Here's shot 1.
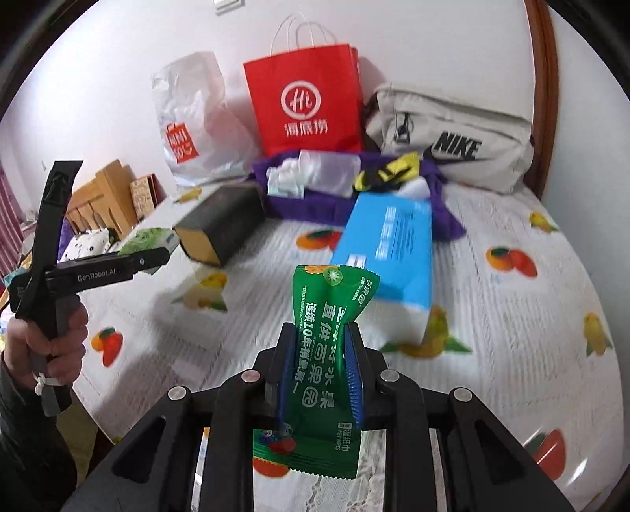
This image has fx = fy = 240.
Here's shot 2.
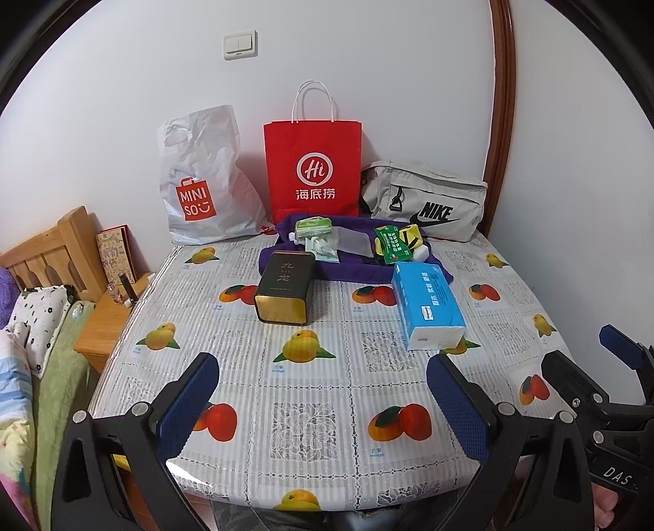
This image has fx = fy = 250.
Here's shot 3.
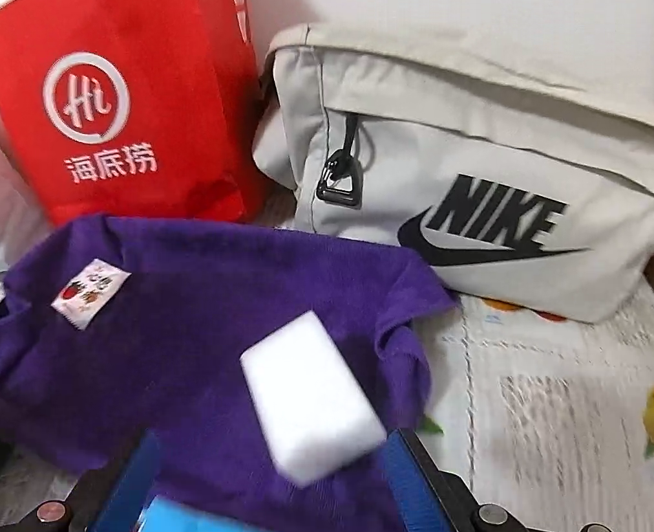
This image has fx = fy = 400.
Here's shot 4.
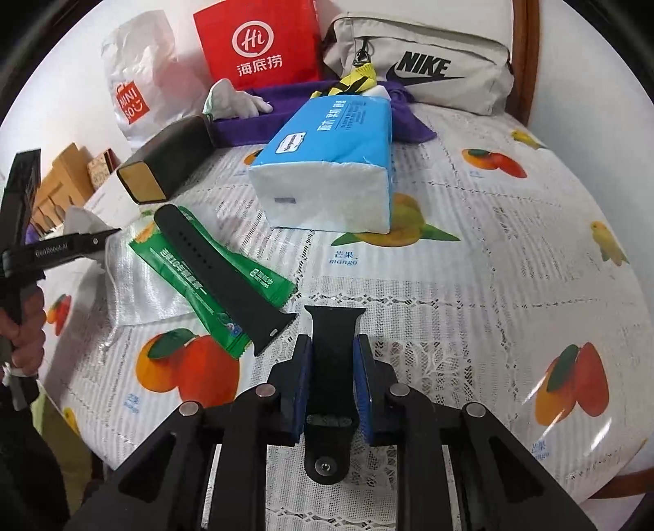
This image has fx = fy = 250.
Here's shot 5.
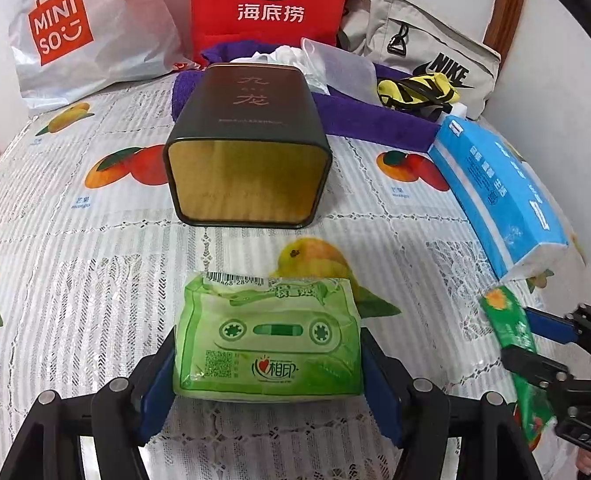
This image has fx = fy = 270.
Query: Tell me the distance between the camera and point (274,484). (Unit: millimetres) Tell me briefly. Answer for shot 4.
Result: Point (274,484) lies at roughly 85 millimeters from the camera.
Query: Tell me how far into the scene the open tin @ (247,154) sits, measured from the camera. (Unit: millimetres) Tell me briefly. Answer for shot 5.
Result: The open tin @ (247,154) is at a depth of 117 millimeters.
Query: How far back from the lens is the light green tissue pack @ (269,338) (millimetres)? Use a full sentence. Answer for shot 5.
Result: Looking through the camera, the light green tissue pack @ (269,338) is about 88 millimeters away.
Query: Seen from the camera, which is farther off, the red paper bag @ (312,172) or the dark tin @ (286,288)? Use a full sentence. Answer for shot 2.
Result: In terms of distance to the camera, between the red paper bag @ (312,172) and the dark tin @ (286,288) the larger belongs to the red paper bag.
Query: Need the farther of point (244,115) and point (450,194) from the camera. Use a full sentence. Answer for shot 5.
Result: Looking at point (244,115) and point (450,194), the one further back is point (450,194).
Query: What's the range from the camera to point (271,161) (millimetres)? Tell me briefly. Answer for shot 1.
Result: The camera is separated from point (271,161) by 480 millimeters.
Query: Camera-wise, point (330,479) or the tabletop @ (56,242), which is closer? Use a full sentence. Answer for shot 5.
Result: Point (330,479) and the tabletop @ (56,242) differ in depth, and the closer of them is point (330,479).
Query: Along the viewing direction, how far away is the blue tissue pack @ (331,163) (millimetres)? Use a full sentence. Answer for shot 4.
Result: As far as I can tell, the blue tissue pack @ (331,163) is 131 millimeters from the camera.
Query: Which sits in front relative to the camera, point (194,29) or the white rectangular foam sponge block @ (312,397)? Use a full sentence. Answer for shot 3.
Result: Weighing point (194,29) against the white rectangular foam sponge block @ (312,397) for camera distance, the nearer is the white rectangular foam sponge block @ (312,397).
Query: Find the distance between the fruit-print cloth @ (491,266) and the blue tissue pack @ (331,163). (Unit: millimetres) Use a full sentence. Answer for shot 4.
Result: The Euclidean distance from the fruit-print cloth @ (491,266) to the blue tissue pack @ (331,163) measures 120 millimeters.
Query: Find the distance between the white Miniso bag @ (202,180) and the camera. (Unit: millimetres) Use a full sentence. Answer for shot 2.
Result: Seen from the camera, the white Miniso bag @ (202,180) lies at a depth of 453 millimeters.
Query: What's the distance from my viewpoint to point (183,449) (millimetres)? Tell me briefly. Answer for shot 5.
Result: The camera sees point (183,449) at a depth of 81 millimeters.
